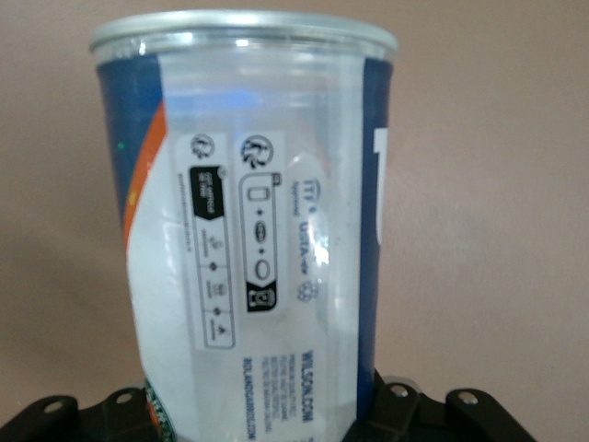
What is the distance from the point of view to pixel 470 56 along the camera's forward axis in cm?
25.3

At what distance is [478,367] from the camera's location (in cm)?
28.3

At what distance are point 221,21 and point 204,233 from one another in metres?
0.044

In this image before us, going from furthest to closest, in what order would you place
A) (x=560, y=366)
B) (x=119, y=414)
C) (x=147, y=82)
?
(x=560, y=366)
(x=119, y=414)
(x=147, y=82)

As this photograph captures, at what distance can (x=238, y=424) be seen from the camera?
89mm

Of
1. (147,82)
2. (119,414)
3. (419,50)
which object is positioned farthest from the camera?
(419,50)

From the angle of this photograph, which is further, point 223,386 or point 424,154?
point 424,154

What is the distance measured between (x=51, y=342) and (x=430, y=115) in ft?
1.191

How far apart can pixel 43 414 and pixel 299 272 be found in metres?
0.085

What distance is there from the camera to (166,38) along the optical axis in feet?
0.240

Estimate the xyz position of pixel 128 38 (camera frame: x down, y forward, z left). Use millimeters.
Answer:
(-39, 75, 36)

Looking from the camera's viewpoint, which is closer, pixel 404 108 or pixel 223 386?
pixel 223 386

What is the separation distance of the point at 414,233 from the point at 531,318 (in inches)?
4.50

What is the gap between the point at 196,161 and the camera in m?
0.077

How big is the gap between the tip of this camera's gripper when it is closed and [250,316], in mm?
88

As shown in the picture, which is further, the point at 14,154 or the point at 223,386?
the point at 14,154

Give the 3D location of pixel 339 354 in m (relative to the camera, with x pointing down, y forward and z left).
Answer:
(0.035, 0.093, -0.011)

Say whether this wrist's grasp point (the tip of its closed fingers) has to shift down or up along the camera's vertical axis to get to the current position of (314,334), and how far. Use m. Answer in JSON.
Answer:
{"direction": "up", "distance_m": 0.032}

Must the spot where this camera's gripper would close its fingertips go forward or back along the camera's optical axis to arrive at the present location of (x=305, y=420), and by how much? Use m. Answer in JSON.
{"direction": "back", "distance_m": 0.073}

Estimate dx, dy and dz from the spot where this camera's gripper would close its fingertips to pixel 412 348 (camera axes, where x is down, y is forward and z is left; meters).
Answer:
(0.042, 0.121, -0.104)

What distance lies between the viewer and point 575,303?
27.1 centimetres

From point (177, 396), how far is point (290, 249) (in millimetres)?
48

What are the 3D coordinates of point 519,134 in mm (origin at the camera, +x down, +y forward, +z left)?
(-64, 258, -163)

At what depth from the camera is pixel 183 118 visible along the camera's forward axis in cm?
7.5

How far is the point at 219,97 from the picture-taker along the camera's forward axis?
0.075m

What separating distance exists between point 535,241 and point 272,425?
0.853ft

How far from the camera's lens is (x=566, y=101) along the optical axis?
0.253 meters
